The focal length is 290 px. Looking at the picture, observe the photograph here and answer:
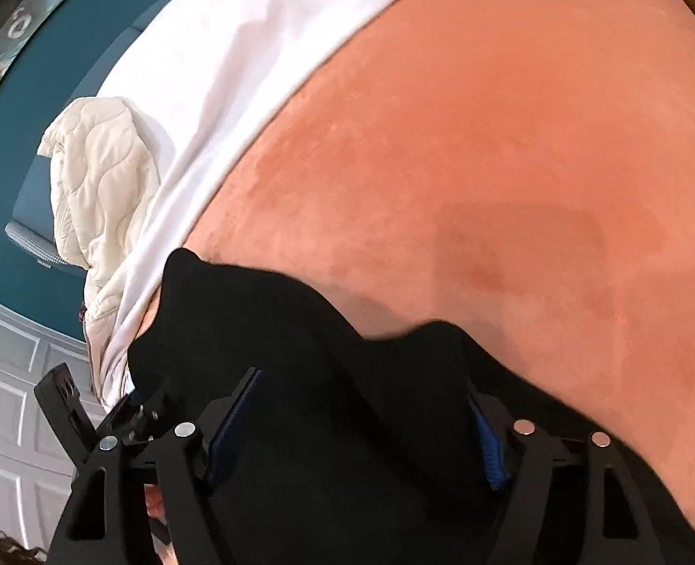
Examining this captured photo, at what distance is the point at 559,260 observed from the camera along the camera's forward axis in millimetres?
115

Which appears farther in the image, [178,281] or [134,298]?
[134,298]

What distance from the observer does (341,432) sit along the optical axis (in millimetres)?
131

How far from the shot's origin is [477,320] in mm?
131

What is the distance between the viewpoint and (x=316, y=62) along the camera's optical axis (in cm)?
41.2

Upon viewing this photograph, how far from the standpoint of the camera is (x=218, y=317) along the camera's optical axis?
0.225m

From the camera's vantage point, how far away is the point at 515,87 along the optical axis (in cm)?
16.3

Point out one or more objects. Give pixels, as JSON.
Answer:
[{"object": "teal wall", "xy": [49, 91]}]

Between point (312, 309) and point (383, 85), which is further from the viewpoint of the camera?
point (383, 85)

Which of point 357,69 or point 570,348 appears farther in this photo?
point 357,69

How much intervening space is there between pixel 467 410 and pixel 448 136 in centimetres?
18.0

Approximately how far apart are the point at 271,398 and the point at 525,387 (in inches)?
5.38

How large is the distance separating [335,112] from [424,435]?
32.2 centimetres

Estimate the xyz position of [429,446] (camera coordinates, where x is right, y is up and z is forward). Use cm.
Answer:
(3.3, -6.6, 10.2)

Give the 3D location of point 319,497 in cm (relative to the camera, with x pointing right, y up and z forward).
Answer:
(-1.4, -10.4, 11.4)

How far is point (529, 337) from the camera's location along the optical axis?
0.370ft

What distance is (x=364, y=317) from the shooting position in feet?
0.562

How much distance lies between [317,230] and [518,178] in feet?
0.493
